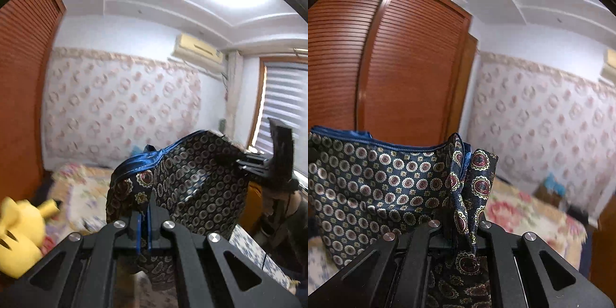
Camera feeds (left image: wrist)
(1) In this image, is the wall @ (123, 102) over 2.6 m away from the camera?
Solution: No.
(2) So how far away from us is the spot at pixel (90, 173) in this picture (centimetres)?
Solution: 121.3 cm.
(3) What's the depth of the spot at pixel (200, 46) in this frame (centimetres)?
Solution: 167.0 cm.
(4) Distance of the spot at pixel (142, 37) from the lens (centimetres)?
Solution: 157.6 cm.
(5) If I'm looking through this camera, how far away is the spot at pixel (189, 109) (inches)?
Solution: 85.1 in.
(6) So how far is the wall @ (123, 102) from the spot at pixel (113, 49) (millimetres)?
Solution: 793 mm.
